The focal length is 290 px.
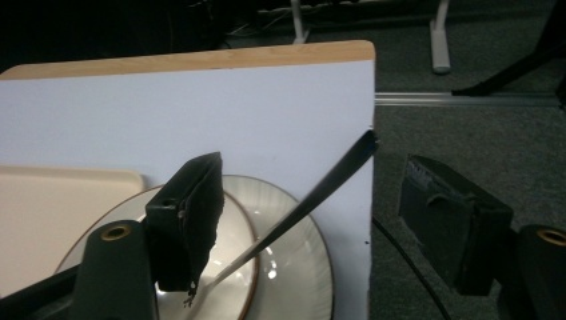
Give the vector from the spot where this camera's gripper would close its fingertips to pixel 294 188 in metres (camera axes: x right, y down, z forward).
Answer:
(0.002, 0.019, 0.146)

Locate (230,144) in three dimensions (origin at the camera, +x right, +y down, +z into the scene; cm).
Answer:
(-5.7, -1.6, 31.5)

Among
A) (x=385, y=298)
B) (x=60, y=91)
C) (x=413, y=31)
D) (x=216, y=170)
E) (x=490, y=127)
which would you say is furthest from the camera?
(x=413, y=31)

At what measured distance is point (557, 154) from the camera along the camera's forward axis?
0.98 metres

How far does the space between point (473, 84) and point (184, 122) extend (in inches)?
52.02

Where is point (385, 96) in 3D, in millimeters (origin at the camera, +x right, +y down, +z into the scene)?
(465, -286, 1314)

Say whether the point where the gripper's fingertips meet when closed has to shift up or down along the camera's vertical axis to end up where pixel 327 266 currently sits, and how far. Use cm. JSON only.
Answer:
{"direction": "down", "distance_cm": 5.9}

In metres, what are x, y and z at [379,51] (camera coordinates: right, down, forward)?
(0.520, -0.580, 1.547)

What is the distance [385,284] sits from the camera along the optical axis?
2.768 ft

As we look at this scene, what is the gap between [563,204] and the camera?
872 mm

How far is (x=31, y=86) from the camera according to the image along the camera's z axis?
0.52m

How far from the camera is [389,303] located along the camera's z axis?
32.06 inches

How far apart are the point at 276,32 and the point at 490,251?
200.8 centimetres

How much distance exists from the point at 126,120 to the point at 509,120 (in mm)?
1297

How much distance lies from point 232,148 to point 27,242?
21.2cm

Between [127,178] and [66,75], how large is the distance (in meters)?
0.42

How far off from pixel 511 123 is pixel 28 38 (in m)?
1.89

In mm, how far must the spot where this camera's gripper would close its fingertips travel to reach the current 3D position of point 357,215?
135

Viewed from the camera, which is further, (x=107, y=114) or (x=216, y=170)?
(x=107, y=114)

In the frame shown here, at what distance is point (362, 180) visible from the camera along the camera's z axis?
0.25 metres

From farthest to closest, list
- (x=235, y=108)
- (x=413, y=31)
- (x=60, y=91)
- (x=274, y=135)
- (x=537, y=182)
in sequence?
(x=413, y=31), (x=537, y=182), (x=60, y=91), (x=235, y=108), (x=274, y=135)

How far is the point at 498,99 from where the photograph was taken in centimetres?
118.0

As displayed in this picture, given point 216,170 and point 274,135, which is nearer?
point 216,170

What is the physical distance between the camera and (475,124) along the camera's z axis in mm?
1116

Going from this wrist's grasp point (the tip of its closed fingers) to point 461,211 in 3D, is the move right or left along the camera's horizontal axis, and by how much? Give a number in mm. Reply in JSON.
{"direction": "right", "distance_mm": 34}

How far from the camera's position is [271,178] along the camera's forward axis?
0.891 feet

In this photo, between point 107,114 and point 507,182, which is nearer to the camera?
point 107,114
